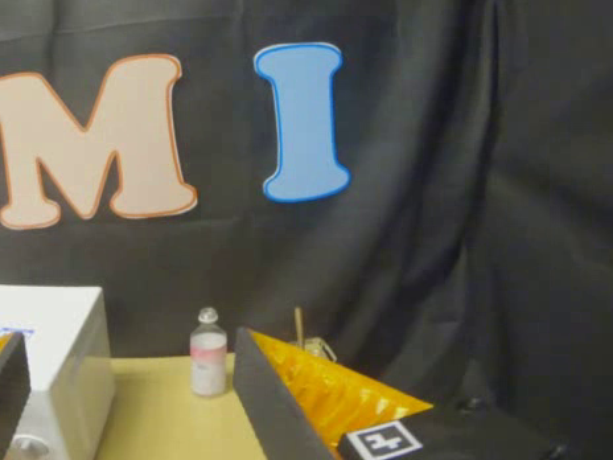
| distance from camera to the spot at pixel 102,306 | 57.5 cm. |
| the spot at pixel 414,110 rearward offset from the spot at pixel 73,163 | 13.1 cm. |
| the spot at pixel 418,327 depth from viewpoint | 89.8 cm. |
